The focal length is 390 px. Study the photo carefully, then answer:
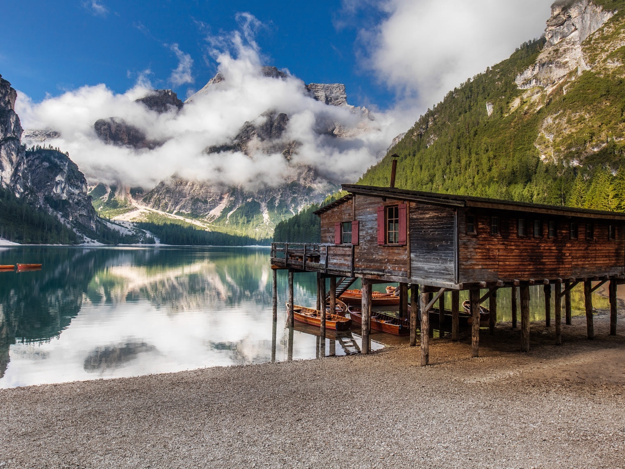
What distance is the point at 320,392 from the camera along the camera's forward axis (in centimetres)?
1486

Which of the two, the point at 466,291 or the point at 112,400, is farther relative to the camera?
the point at 466,291

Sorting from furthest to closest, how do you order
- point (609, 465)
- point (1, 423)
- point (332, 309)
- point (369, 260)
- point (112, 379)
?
point (332, 309)
point (369, 260)
point (112, 379)
point (1, 423)
point (609, 465)

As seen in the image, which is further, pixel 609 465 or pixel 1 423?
pixel 1 423

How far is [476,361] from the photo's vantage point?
19341mm

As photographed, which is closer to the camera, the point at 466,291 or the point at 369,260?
the point at 369,260

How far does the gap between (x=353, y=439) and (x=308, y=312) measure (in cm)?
2178

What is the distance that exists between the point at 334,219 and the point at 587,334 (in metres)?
17.4

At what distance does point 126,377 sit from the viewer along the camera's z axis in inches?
717

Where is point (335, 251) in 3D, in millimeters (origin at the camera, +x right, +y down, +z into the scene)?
(1347, 1080, 24947)

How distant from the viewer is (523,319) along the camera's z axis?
21.3 m

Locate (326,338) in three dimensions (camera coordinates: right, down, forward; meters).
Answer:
(0.97, 7.66, 29.26)

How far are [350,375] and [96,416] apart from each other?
32.5ft

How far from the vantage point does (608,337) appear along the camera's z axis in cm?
2628

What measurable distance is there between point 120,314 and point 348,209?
2874cm

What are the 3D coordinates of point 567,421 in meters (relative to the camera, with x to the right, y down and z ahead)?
(7.33, 5.43, 12.11)

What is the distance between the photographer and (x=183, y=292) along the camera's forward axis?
5911cm

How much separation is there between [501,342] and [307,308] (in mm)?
14431

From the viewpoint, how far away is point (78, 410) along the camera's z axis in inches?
508

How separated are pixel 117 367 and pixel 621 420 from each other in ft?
74.8

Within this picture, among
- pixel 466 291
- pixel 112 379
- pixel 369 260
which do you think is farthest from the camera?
pixel 466 291

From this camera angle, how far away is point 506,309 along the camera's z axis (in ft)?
132

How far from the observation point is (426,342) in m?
19.0
